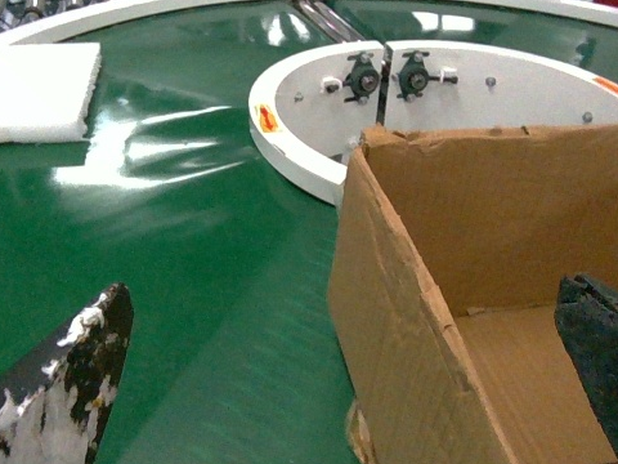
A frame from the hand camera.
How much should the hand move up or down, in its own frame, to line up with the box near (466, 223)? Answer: 7 inches down
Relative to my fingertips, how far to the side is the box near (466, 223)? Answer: 5 inches to the right
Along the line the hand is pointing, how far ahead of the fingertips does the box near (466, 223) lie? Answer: 11 inches
